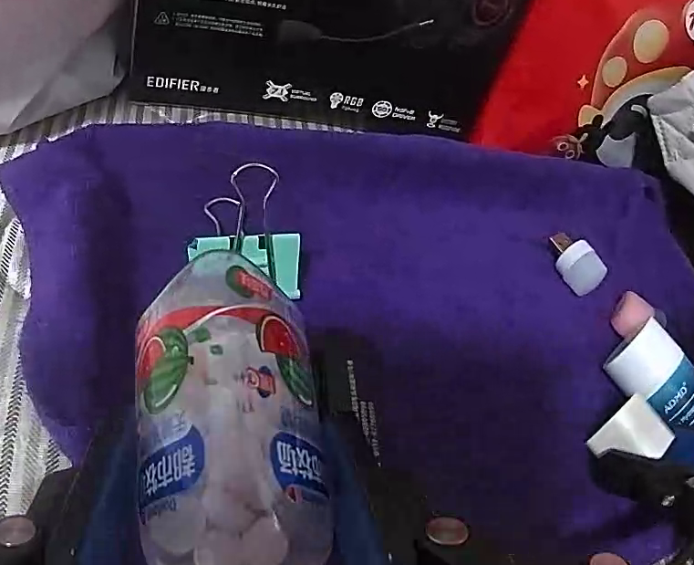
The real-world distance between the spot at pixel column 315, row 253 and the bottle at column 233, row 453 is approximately 164 mm.
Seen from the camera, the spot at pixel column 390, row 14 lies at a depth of 270 mm.
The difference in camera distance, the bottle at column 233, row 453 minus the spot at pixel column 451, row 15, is -192 mm.
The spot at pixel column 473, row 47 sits 294 mm from the camera.
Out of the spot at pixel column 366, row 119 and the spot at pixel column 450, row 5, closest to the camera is the spot at pixel column 450, row 5.
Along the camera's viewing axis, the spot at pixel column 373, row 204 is 267 mm out.
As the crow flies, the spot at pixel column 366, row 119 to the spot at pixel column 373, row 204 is 78 mm.
